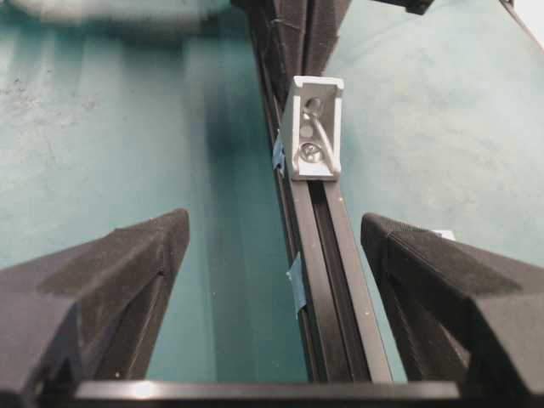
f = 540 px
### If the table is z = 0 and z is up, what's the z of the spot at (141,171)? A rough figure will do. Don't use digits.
Zero centimetres

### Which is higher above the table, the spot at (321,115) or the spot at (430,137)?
The spot at (321,115)

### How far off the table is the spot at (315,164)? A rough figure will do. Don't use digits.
Four centimetres

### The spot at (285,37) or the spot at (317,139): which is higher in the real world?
The spot at (285,37)

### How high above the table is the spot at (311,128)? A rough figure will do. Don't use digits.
Four centimetres

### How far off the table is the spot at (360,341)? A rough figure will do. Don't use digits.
Four centimetres

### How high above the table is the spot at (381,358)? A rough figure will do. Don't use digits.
Four centimetres

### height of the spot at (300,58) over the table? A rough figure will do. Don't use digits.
Six centimetres

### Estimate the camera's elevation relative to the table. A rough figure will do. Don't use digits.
Eighteen centimetres

